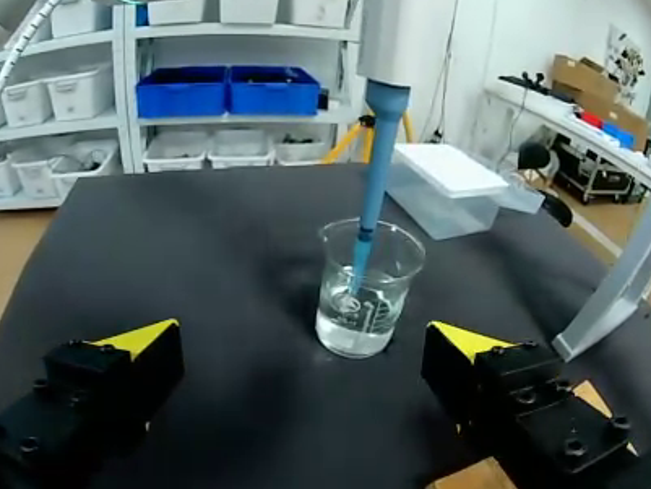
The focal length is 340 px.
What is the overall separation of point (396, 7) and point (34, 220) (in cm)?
209.5

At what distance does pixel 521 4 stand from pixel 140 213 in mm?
3103

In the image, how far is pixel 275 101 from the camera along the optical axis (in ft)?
4.650

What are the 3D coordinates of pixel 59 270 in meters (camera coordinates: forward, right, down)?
(0.257, -0.254, 0.033)

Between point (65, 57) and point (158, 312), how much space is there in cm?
208.9

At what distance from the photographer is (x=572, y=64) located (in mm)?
2073

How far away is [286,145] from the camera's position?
184.0 cm

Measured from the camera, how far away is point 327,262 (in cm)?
21.0

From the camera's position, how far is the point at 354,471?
0.553ft

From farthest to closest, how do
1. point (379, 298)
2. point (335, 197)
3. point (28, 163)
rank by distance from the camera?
point (28, 163) → point (335, 197) → point (379, 298)

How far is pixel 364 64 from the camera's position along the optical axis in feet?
0.451

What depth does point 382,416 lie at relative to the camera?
0.201 m

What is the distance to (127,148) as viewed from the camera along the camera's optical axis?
141.6cm

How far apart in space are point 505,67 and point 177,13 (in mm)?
2476

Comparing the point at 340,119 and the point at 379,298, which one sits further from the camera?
the point at 340,119

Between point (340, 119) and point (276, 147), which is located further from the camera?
point (276, 147)

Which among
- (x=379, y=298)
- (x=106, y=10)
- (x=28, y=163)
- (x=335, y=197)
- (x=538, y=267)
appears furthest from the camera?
(x=28, y=163)

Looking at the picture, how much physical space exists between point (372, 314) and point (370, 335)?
22 millimetres

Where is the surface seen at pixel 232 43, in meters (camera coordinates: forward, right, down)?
(1.713, -0.539, -1.177)

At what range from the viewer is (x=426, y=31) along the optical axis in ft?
0.396

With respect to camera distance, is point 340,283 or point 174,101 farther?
point 174,101

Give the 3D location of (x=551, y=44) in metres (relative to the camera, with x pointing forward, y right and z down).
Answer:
(2.236, 2.125, -1.734)

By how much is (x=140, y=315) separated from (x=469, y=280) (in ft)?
0.987
